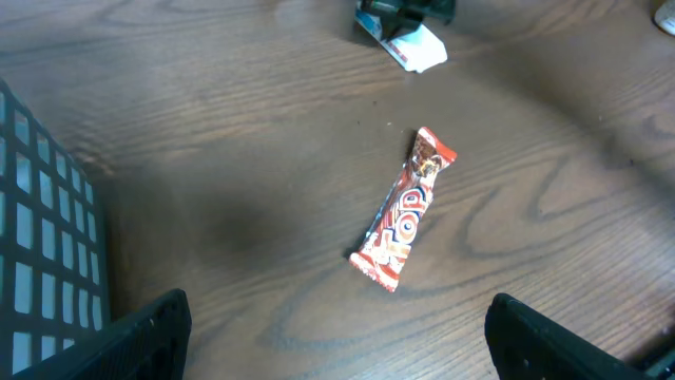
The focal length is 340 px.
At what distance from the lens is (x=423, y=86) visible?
45.4 centimetres

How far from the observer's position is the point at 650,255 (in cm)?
38.6

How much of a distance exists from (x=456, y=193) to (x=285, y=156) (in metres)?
0.20

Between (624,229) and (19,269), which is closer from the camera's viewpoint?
(19,269)

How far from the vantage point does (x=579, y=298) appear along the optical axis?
35.4cm

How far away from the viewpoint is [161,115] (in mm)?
392

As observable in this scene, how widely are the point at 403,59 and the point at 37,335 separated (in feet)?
1.50

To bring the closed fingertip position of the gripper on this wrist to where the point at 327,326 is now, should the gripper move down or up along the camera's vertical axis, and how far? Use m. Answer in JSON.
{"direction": "down", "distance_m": 0.091}

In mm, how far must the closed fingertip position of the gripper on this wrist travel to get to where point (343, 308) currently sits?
239

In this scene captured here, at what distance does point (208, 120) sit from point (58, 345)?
0.868 ft

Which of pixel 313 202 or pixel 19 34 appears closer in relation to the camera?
pixel 313 202

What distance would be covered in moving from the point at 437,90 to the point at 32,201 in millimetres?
425

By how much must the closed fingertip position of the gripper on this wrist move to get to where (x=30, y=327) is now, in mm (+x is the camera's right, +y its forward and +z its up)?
(-156, 77, -36)

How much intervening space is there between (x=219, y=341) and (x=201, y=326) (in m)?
0.02

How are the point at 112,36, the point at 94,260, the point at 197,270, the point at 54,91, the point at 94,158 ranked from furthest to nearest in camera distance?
1. the point at 112,36
2. the point at 54,91
3. the point at 94,158
4. the point at 197,270
5. the point at 94,260

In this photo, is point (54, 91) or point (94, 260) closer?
point (94, 260)

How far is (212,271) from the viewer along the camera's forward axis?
0.32 metres

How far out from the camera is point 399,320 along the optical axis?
1.059 feet

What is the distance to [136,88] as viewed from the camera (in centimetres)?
40.6

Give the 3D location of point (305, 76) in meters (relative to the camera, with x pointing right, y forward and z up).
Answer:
(-0.044, 0.440, 0.146)

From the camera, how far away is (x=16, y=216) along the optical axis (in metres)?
0.19

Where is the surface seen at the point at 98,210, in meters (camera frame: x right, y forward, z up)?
(-0.226, 0.318, -0.019)

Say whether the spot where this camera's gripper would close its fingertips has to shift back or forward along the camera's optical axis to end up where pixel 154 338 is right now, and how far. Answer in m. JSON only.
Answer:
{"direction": "back", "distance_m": 0.018}

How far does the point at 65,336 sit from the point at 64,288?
30 millimetres

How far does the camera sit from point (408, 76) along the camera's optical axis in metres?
0.46

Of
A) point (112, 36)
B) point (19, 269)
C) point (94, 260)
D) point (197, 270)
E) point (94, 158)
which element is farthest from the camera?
point (112, 36)

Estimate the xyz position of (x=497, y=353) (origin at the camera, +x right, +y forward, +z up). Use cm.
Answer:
(4.2, 9.0, -4.3)
